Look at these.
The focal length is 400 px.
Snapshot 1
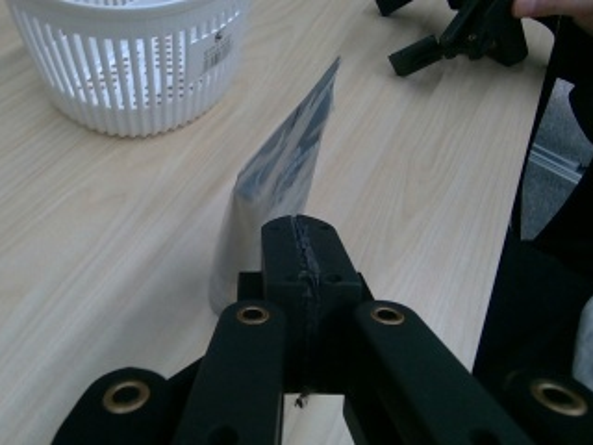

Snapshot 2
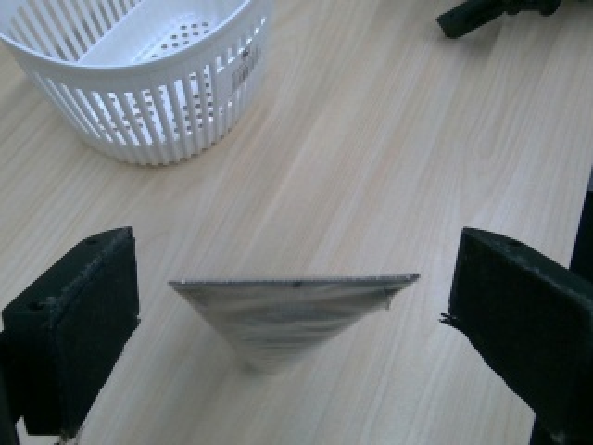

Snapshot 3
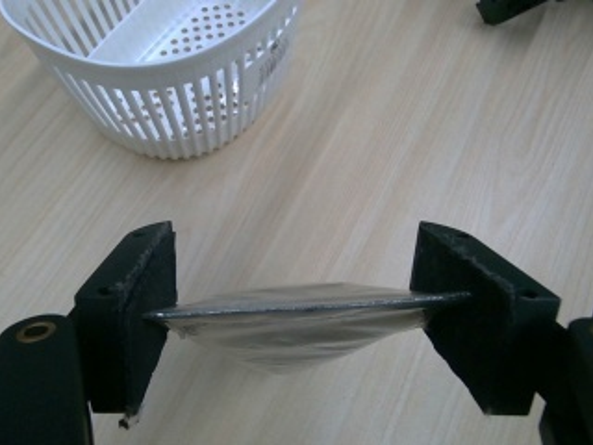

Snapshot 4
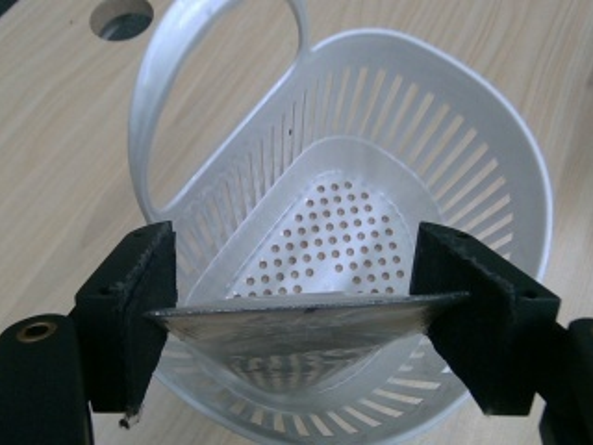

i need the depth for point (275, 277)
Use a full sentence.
Point (275, 277) appears at a camera distance of 22.8 cm.
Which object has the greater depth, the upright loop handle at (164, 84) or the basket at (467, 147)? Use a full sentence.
Comparing how far the upright loop handle at (164, 84) and the basket at (467, 147) are from the camera, the farther is the basket.
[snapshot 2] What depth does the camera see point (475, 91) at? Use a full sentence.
The estimated depth of point (475, 91) from the camera is 31.5 cm.
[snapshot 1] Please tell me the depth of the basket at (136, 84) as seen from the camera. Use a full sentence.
The camera sees the basket at (136, 84) at a depth of 23.2 cm.
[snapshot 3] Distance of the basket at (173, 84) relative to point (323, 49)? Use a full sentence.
As the crow flies, point (323, 49) to the basket at (173, 84) is 15.5 cm.
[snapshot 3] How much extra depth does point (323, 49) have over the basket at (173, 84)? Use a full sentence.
Along the optical axis, point (323, 49) is offset behind the basket at (173, 84) by 12.0 cm.
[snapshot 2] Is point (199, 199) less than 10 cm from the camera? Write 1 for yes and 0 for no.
0
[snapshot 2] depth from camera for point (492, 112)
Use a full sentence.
The estimated depth of point (492, 112) from the camera is 31.0 cm.
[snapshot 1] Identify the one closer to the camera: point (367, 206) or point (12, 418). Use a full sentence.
When point (367, 206) and point (12, 418) are compared by distance to the camera, the closer is point (12, 418).
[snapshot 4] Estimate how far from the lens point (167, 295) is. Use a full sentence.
Point (167, 295) appears at a camera distance of 9.5 cm.
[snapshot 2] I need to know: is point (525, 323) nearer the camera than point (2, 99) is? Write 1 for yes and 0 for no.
1
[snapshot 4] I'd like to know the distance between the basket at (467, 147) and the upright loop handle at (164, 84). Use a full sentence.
Measured in 3D, the distance from the basket at (467, 147) to the upright loop handle at (164, 84) is 13.9 cm.
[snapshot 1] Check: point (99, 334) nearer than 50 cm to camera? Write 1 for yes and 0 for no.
1
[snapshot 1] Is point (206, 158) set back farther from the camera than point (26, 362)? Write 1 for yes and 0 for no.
1
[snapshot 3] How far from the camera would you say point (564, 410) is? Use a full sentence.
The camera depth at point (564, 410) is 6.6 cm.
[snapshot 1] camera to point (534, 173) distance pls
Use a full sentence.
Seen from the camera, point (534, 173) lies at a depth of 133.3 cm.
